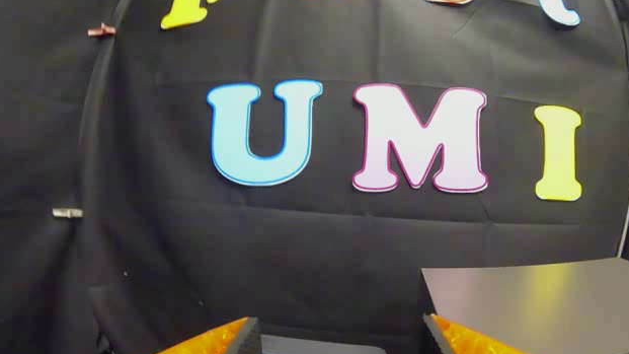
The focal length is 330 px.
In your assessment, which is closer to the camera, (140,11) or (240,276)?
(240,276)

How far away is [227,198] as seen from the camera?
0.89 meters

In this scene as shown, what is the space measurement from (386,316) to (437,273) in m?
0.45

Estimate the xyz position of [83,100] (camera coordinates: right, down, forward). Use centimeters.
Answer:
(-83.0, -31.7, 94.6)

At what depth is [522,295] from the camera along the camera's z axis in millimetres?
328

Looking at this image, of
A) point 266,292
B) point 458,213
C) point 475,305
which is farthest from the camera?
point 266,292

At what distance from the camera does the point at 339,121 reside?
85.8 centimetres

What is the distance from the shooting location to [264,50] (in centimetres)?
90.8

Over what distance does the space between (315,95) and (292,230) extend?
0.42 meters

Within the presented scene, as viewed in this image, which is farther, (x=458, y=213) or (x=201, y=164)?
(x=201, y=164)

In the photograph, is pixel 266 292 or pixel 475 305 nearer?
pixel 475 305

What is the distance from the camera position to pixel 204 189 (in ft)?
2.96

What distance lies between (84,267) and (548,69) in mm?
1654

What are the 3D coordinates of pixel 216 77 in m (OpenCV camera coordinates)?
(-0.298, -0.341, 0.927)

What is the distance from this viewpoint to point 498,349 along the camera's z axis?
0.09 m

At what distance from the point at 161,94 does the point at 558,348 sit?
44.78 inches

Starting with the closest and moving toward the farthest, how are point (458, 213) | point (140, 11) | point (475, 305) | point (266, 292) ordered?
point (475, 305), point (458, 213), point (266, 292), point (140, 11)

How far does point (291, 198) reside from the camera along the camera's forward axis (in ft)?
2.84

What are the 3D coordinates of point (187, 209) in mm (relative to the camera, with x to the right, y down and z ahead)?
(-368, 103, 910)

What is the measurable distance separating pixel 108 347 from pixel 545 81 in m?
1.80

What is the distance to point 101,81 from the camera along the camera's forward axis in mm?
963

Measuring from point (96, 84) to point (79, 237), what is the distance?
0.61 m

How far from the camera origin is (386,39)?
0.85m
